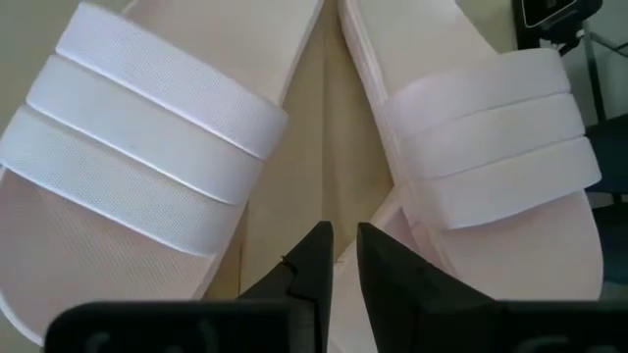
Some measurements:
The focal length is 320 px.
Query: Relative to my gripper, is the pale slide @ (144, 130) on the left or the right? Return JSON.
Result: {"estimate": "left"}
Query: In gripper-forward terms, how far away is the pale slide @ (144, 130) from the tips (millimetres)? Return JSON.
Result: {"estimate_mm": 25}
